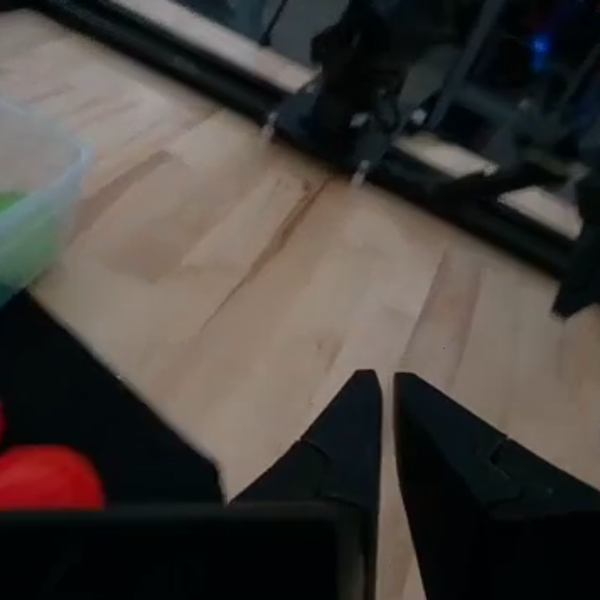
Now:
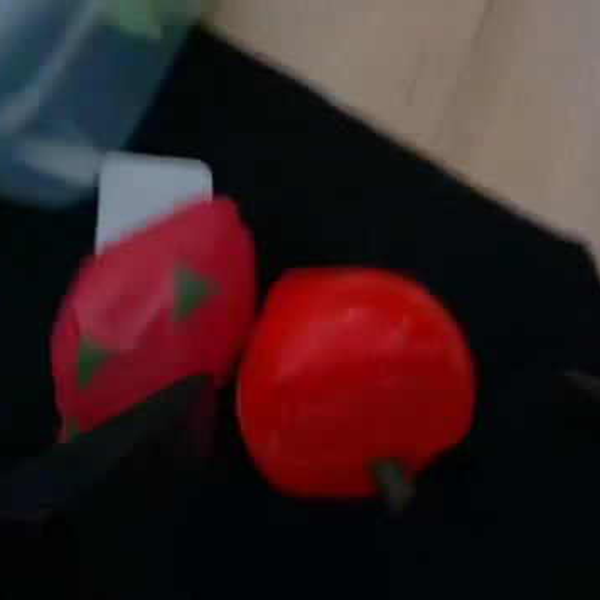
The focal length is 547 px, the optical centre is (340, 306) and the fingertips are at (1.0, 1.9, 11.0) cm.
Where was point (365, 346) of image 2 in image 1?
[36, 490]
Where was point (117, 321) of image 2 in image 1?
out of view
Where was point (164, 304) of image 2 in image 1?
out of view
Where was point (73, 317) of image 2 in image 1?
out of view
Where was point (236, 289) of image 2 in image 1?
out of view
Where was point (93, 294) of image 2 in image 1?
out of view
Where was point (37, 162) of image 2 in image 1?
out of view
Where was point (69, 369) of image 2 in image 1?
out of view
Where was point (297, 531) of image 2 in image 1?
out of view
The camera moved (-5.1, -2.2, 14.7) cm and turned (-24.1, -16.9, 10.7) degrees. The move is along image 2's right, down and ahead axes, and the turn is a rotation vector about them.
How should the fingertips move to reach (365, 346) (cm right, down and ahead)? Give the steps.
In image 1: (36, 490)
Lens distortion: small
Without the rotation = (36, 490) rotated by (24.1, 16.9, -10.7) degrees = (247, 278)
Shift in x = 247 - 365 = -118 px
Pixels from centre = 247 - 340 = -93 px
Depth = (focal length * move right - pixels from centre * move ahead) / shift = (547 * (-5.1) - (-93) * 14.7) / (-118) = (-2789.7 - (-1367.1)) / (-118) = -1422.6 / (-118) = 12.1 cm
Right of the camera = (x - centre x) * depth / focal length = (365 - 340) * 12.1 / 547 = 0.6 cm
Down from the camera = (y - centre y) * depth / focal length = (346 - 306) * 12.1 / 547 = 0.9 cm
From the fingertips = (right, down, depth) - fingertips = (0.6, 0.9, 12.1) - (1.0, 1.9, 11.0) = (-0.4, -1.0, 1.1) cm
If I closed now, would that point be between the fingertips? maybe
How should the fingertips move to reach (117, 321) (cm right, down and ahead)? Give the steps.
In image 1: out of view, so can't triangulate
Depth by eye ≈ 12.6 cm
Right of the camera = (x - centre x) * depth / focal length = (117 - 340) * 12.6 / 547 = -5.1 cm
Down from the camera = (y - centre y) * depth / focal length = (321 - 306) * 12.6 / 547 = 0.3 cm
From the fingertips = (right, down, depth) - fingertips = (-5.1, 0.3, 12.6) - (1.0, 1.9, 11.0) = (-6.1, -1.6, 1.6) cm
If I closed now, would that point be between the fingertips? no
